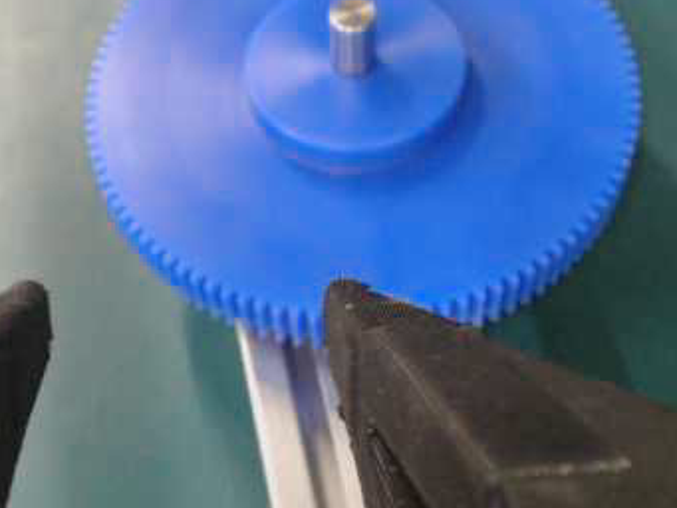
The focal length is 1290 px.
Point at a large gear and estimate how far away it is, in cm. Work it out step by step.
Pixel: (451, 175)
Edges: (91, 150), (637, 83)
Apparent span = sqrt((637 - 91)^2 + (150 - 83)^2) = 550 px
Physical span ≈ 14.5 cm
Depth = focal length * physical span / apparent span = 1290 * 14.5 / 550 = 34.0 cm
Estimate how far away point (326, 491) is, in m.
0.340
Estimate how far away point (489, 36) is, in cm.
35.1
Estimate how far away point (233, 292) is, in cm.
32.5
